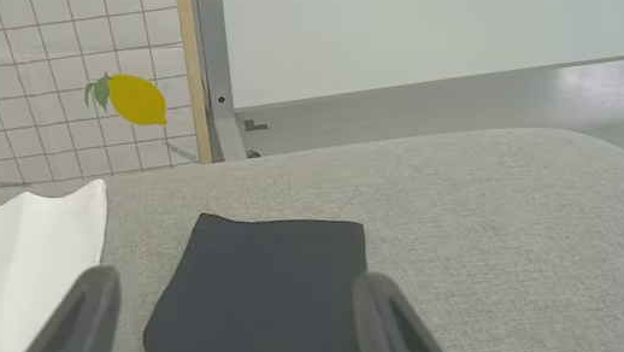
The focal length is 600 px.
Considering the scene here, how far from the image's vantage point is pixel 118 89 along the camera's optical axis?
81.5 cm

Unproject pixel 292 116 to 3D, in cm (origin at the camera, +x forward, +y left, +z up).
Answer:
(115.0, 4.0, 11.0)

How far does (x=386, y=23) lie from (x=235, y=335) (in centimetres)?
83.7

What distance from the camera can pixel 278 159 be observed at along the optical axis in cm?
42.8

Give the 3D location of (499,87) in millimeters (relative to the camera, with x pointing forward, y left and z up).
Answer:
(1252, -359, 168)

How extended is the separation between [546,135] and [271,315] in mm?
281

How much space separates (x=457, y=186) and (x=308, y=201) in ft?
0.316

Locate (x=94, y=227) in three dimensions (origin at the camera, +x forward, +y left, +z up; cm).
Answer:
(33.8, 12.9, -3.0)

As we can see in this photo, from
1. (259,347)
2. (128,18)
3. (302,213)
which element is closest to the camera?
(259,347)

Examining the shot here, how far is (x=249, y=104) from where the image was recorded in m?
1.050

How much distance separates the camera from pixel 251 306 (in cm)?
28.8

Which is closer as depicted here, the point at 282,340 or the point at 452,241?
the point at 282,340

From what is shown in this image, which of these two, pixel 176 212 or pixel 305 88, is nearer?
pixel 176 212

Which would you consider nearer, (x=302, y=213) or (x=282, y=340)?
(x=282, y=340)

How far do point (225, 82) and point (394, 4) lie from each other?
29.8cm

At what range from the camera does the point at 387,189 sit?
390 mm

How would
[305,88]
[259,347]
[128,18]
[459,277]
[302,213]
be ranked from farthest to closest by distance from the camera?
[305,88] > [128,18] > [302,213] > [459,277] > [259,347]

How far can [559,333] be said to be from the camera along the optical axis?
29.4 cm

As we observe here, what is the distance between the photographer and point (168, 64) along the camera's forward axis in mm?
812

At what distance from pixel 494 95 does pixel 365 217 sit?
94.0cm

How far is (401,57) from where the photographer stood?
1.068 metres

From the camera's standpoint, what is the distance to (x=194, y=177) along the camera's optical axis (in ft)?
1.304

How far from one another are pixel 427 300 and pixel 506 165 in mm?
152
